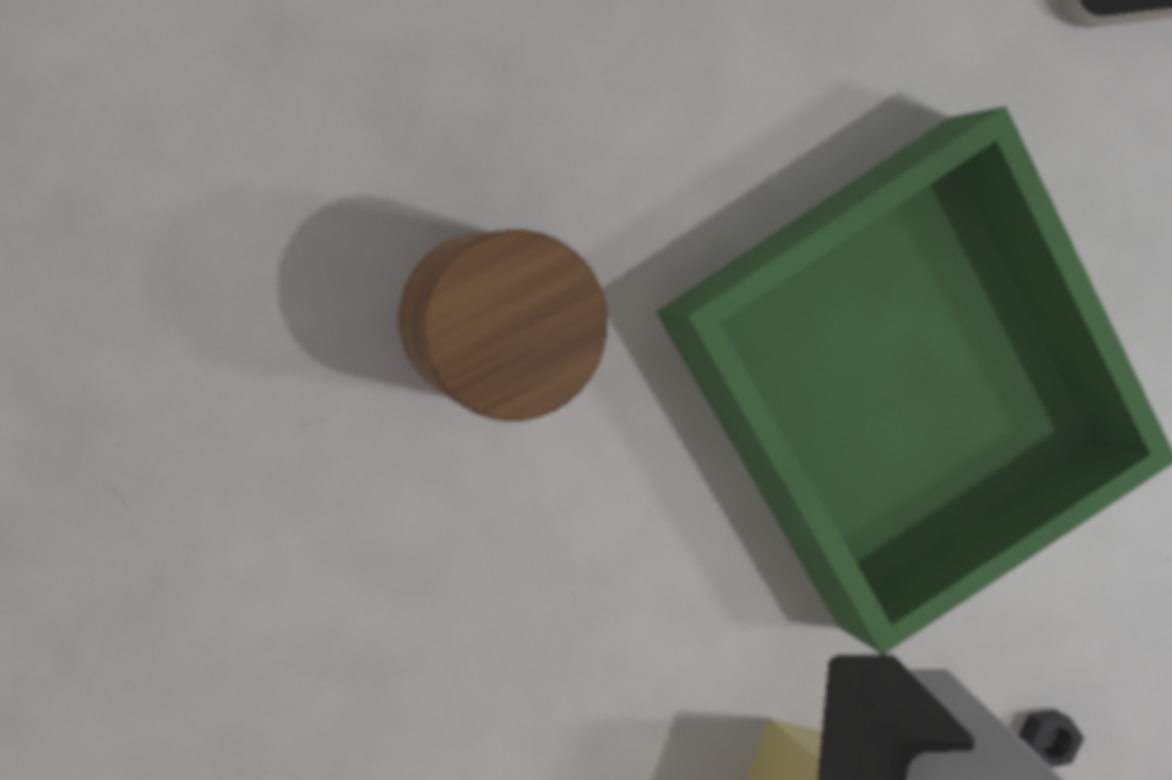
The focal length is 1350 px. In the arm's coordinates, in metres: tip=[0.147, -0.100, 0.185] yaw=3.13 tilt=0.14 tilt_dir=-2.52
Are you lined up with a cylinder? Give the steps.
Cylinder: pixel (504, 323)
Spot straight below the gripper: (278, 413)
Gap right in the image ≈ 0.055 m
Gap up in the image ≈ 0.027 m
Image right, in the arm's axes = (cos(yaw), sin(yaw)) = (cos(3.13), sin(3.13)) = (-1.000, 0.012)
Image up, in the arm's axes = (-sin(yaw), cos(yaw)) = (-0.012, -1.000)
Move = gap right · image right + gap up · image up = 0.055 · (-1.000, 0.012) + 0.027 · (-0.012, -1.000) = (-0.055, -0.026) m
Target = tip + move = (0.147, -0.100) + (-0.055, -0.026) = (0.092, -0.126) m
Distance to move = √((-0.055)² + (-0.026)²) = 0.061 m
Lined up (within 0.02 m)? 0.061 ≥ 0.02, so no
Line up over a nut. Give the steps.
Nut: pixel (1064, 740)
Spot straight below the gripper: (278, 413)
Gap right in the image ≈ 0.248 m
Gap up in the image ≈ -0.109 m
Image right, in the arm's axes = (cos(yaw), sin(yaw)) = (cos(3.13), sin(3.13)) = (-1.000, 0.012)
Image up, in the arm's axes = (-sin(yaw), cos(yaw)) = (-0.012, -1.000)
Move = gap right · image right + gap up · image up = 0.248 · (-1.000, 0.012) + (-0.109) · (-0.012, -1.000) = (-0.247, 0.112) m
Target = tip + move = (0.147, -0.100) + (-0.247, 0.112) = (-0.100, 0.012) m
Distance to move = √((-0.247)² + 0.112²) = 0.271 m
Lined up already (within 0.02 m)? 0.271 ≥ 0.02, so no
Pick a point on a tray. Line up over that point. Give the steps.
Tray: pixel (921, 379)
Spot straight below the gripper: (278, 413)
Gap right in the image ≈ 0.191 m
Gap up in the image ≈ 0.006 m
Image right, in the arm's axes = (cos(yaw), sin(yaw)) = (cos(3.13), sin(3.13)) = (-1.000, 0.012)
Image up, in the arm's axes = (-sin(yaw), cos(yaw)) = (-0.012, -1.000)
Move = gap right · image right + gap up · image up = 0.191 · (-1.000, 0.012) + 0.006 · (-0.012, -1.000) = (-0.191, -0.004) m
Target = tip + move = (0.147, -0.100) + (-0.191, -0.004) = (-0.044, -0.104) m
Distance to move = √((-0.191)² + (-0.004)²) = 0.191 m
Lined up already (within 0.02 m)? 0.191 ≥ 0.02, so no
